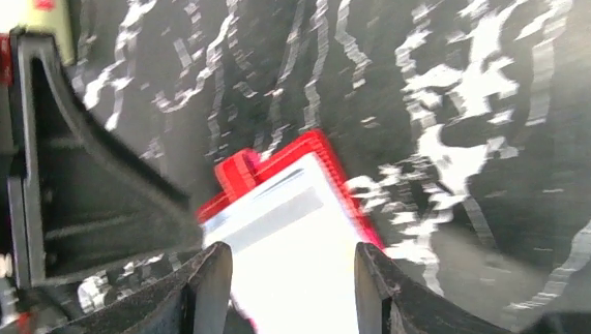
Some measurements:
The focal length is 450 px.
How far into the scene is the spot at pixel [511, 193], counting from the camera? Roughly 0.188 m.
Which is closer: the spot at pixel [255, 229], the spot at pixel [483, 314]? The spot at pixel [483, 314].
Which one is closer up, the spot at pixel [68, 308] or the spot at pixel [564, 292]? The spot at pixel [564, 292].
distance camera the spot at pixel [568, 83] Roughly 0.172 m.
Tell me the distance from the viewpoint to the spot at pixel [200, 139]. Roughly 0.282 m.
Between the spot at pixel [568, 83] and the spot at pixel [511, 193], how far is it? Roughly 0.049 m.
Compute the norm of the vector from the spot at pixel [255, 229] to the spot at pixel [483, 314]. Roughly 0.124 m.
